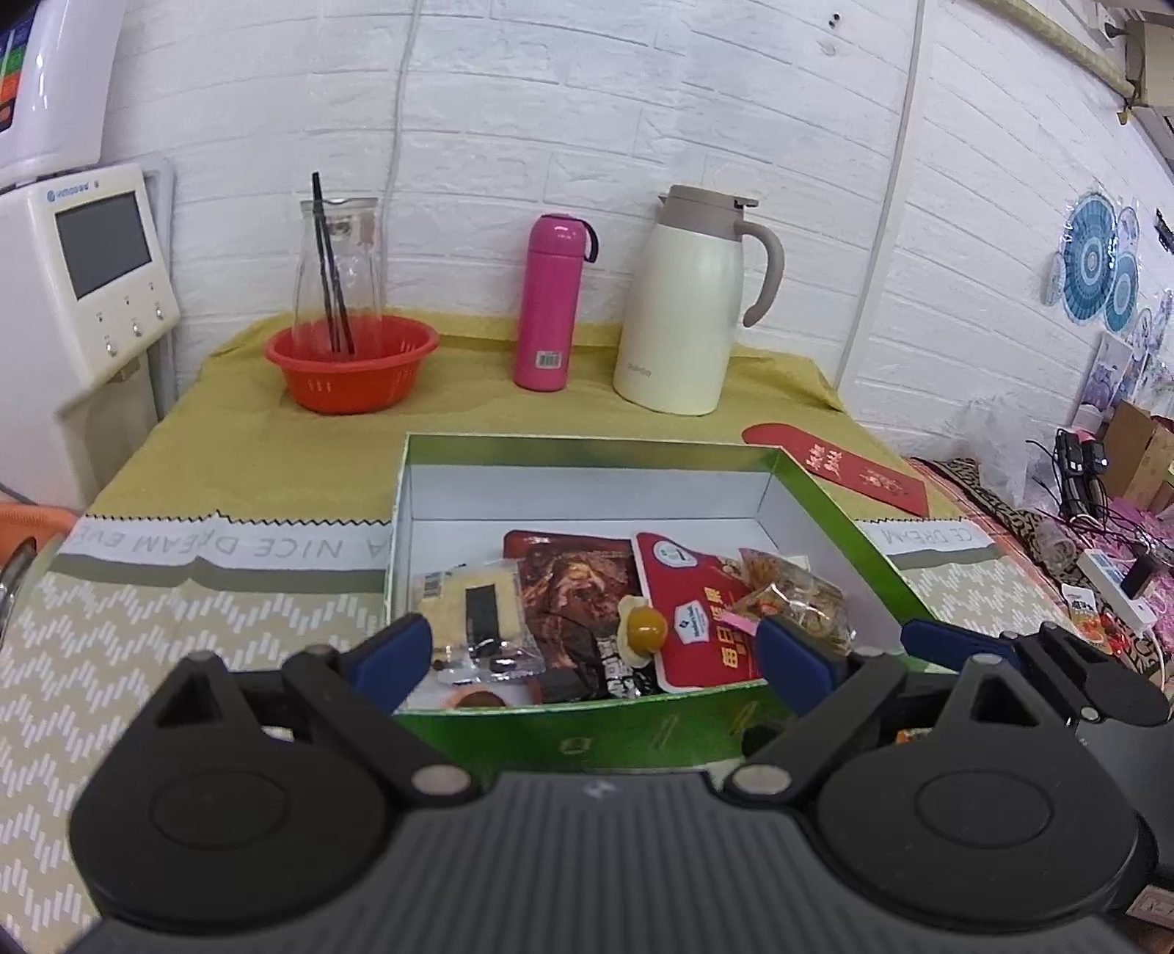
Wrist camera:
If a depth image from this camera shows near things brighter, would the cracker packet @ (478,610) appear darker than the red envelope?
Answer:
no
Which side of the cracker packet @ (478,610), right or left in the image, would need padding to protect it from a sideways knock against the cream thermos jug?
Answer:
right
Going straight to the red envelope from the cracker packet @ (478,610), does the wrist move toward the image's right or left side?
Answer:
right
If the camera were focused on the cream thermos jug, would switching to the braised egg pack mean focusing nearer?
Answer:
yes
